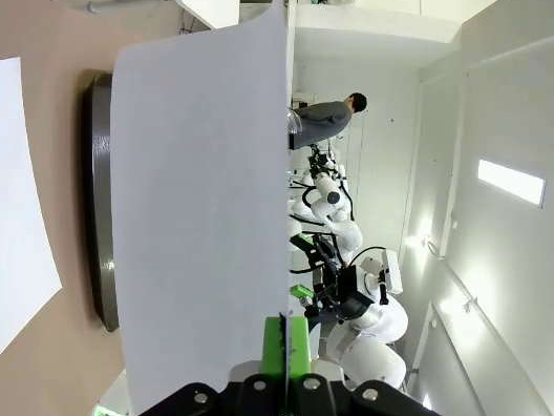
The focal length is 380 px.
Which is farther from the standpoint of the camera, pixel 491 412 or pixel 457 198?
pixel 457 198

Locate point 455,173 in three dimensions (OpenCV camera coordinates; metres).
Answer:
(1.835, -0.373, 3.588)

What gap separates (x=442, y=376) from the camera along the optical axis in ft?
10.963

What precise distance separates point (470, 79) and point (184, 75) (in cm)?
396.8

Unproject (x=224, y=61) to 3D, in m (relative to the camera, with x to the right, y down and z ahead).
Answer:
(-0.025, -0.068, 0.167)

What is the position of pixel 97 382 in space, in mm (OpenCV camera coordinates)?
(-305, 288, 537)

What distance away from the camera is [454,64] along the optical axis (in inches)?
149.16

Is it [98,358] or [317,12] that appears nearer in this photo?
[98,358]

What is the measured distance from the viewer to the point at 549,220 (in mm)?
1990

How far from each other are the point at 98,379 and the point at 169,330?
1.569 ft

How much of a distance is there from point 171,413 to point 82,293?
0.495m

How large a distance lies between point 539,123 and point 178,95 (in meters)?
2.760

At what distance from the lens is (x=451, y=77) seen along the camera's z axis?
3881mm

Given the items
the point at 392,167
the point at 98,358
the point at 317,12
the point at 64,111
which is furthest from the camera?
the point at 392,167

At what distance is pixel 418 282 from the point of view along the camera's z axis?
4.431 meters

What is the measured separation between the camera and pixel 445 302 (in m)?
3.506

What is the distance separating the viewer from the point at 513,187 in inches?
96.75

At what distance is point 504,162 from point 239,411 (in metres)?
3.174

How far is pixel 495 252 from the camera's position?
2655mm

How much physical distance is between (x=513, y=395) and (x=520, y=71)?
239.1 cm

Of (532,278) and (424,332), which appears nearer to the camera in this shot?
(532,278)

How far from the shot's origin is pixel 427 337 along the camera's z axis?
3926 mm

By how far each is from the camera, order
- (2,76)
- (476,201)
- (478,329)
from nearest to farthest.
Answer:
(2,76)
(478,329)
(476,201)
